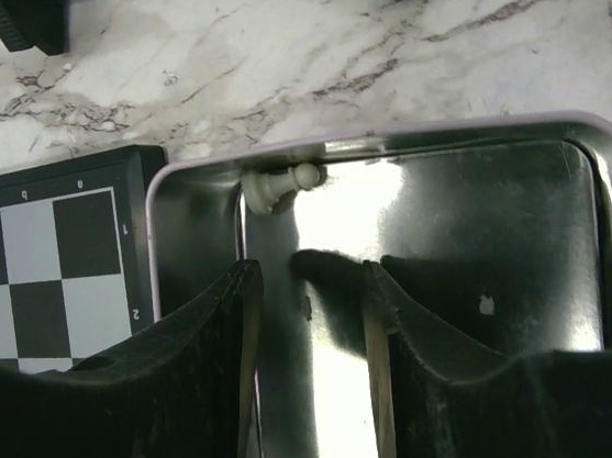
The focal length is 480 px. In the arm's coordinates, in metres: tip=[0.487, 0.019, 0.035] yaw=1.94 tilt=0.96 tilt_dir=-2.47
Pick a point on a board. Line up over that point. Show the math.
Board: pixel (2, 257)
Spot straight below the gripper: (325, 267)
Gap right in the image ≈ -0.143 m
Gap up in the image ≈ 0.001 m
Image right, in the arm's axes = (cos(yaw), sin(yaw)) = (cos(1.94), sin(1.94)) = (-0.361, 0.933)
Image up, in the arm's axes = (-sin(yaw), cos(yaw)) = (-0.933, -0.361)
Move = gap right × image right + gap up × image up = -0.143 × (-0.361, 0.933) + 0.001 × (-0.933, -0.361) = (0.051, -0.134) m
New position = tip + move = (0.487, 0.019) + (0.051, -0.134) = (0.538, -0.115) m
Length of the move = √(0.051² + (-0.134)²) = 0.143 m
Lined up before the move (within 0.02 m)? 0.143 ≥ 0.02, so no
